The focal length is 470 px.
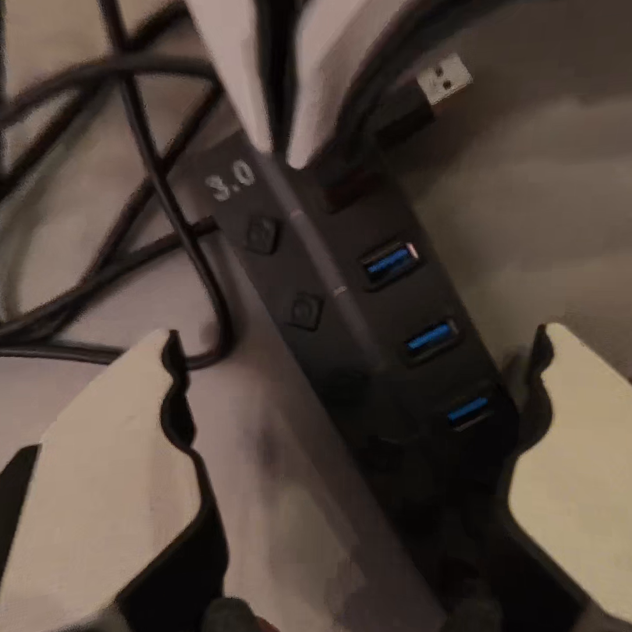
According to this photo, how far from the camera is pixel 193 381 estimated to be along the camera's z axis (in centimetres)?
15.5

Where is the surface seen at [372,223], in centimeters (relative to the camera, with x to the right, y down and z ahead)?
(1.5, -2.2, 12.1)

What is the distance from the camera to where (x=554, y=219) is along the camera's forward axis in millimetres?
140

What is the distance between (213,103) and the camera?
0.150 meters

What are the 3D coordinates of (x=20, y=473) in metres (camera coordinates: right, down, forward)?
(-0.049, 0.027, 0.081)

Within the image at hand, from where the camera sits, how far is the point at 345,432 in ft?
0.415

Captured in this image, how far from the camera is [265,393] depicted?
152 millimetres

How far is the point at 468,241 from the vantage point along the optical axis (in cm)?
14.3

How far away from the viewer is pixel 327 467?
0.492ft

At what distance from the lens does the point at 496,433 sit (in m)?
0.120

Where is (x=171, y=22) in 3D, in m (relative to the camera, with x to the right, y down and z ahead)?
(-0.041, -0.085, 0.152)

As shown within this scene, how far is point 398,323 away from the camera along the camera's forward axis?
0.121 metres
